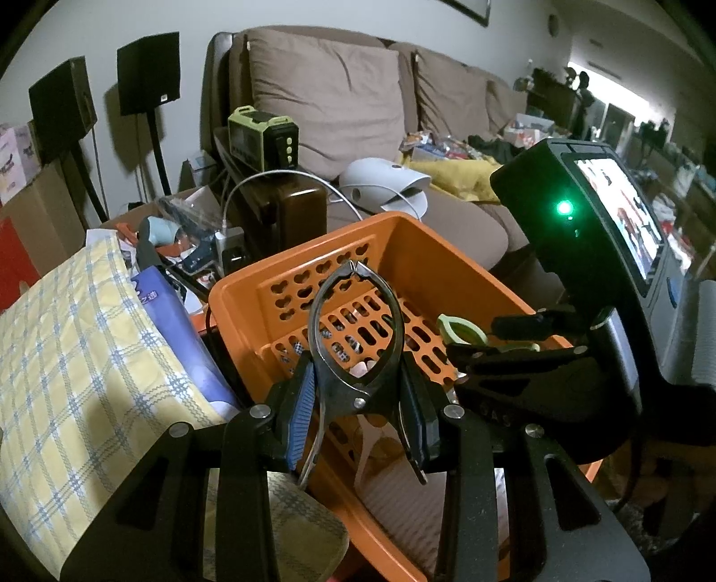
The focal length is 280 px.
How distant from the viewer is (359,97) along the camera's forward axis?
27.12 inches

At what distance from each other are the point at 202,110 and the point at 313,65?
1.375 ft

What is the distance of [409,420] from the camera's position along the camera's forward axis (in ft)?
0.280

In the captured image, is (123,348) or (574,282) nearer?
(574,282)

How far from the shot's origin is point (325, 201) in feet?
1.125

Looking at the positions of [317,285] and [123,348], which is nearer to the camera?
[123,348]

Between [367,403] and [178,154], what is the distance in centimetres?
102.5

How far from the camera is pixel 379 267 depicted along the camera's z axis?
34.8 cm

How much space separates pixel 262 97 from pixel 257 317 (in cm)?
61.1

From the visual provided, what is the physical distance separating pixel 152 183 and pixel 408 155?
891mm

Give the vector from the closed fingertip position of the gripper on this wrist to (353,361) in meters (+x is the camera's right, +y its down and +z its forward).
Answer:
(-0.002, 0.037, 0.137)

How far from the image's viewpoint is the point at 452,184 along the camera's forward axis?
73.6cm

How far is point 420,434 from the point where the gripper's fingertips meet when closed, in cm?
6.3

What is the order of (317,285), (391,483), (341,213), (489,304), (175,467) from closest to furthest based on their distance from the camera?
1. (175,467)
2. (391,483)
3. (489,304)
4. (317,285)
5. (341,213)

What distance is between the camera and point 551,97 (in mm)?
1550

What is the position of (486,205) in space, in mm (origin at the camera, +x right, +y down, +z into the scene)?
(405, -256, 760)

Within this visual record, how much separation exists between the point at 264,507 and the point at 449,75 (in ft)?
4.435

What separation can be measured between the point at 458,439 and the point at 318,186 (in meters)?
0.327

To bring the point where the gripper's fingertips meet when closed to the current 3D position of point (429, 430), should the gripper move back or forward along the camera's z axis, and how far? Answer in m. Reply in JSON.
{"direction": "back", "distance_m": 0.060}

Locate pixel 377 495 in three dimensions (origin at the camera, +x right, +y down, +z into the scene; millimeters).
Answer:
(17, 155, 164)

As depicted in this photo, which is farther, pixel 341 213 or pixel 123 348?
pixel 341 213

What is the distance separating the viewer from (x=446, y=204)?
69.7 centimetres

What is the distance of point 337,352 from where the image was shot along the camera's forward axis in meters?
0.275

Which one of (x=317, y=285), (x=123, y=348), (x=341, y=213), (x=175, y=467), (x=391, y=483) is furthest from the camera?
(x=341, y=213)

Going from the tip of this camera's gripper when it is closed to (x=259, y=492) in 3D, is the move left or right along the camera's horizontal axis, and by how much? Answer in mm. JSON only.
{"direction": "left", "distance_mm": 21}

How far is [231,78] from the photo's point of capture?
582mm

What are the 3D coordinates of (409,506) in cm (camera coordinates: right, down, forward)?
(4.0, 16.0, 15.4)
